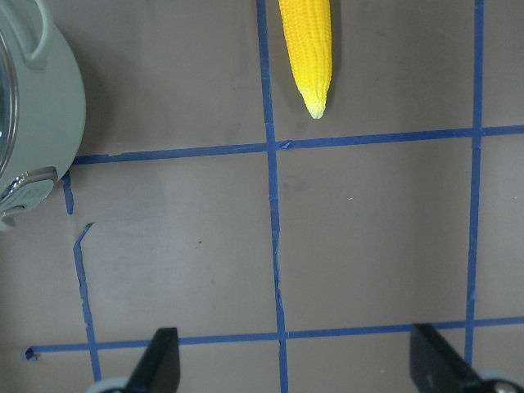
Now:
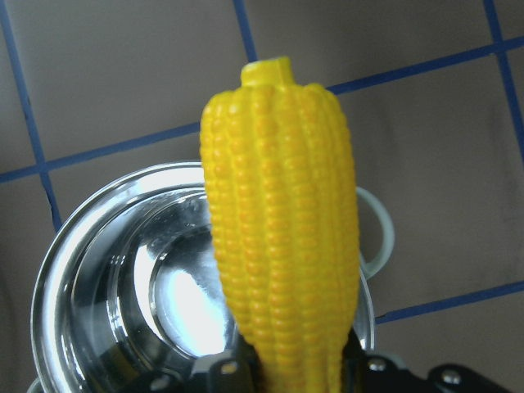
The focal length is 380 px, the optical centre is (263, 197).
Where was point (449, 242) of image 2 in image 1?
[184, 100]
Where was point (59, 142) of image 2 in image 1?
out of view
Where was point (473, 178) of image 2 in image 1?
[213, 44]
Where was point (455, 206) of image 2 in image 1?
[194, 68]
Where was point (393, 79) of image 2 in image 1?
out of view
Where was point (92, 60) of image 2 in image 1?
out of view
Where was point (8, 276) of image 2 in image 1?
out of view
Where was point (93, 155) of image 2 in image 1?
out of view
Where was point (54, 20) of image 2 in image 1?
out of view
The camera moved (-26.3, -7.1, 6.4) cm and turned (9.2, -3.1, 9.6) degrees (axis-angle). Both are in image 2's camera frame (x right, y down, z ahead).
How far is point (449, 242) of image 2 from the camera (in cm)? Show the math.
Same point in image 1: (184, 100)
Lens distortion: small
Without the rotation = (184, 100) rotated by (-9.2, 3.1, -9.6) degrees = (197, 176)
Disparity in x = 197 − 449 = -252 px
Pixels from centre = 197 − 263 = -66 px
Depth = (focal length × move right − pixels from centre × move ahead) ÷ disparity = (380 × (-26.3) − (-66) × 6.4) ÷ (-252) = (-9994 − (-422.4)) ÷ (-252) = -9571.6 ÷ (-252) = 38.0 cm
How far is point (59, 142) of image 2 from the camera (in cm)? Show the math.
Same point in image 1: out of view, so can't triangulate
Depth by eye ≈ 39.6 cm
